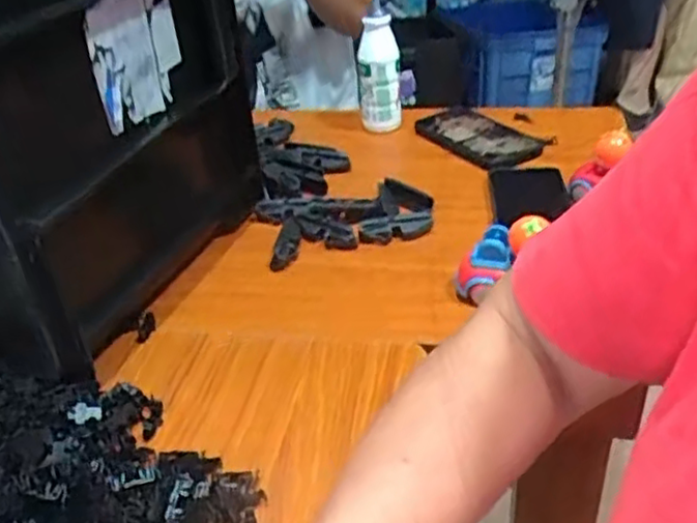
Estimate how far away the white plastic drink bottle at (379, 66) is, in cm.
91.7
